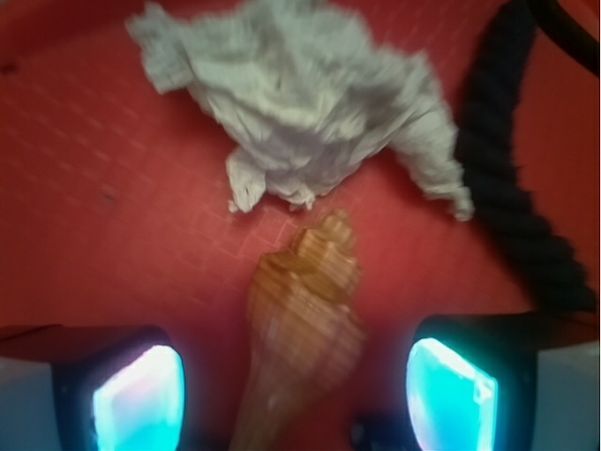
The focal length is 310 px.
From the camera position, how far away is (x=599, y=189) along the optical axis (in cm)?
10.9

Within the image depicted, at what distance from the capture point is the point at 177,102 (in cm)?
9.7

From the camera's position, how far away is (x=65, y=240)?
92 mm

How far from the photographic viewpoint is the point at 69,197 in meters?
0.09

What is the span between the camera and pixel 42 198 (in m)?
0.09

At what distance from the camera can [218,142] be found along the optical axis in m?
0.10

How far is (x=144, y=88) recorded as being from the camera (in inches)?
3.80

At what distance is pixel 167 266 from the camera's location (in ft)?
0.31

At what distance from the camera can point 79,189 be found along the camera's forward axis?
0.09 m
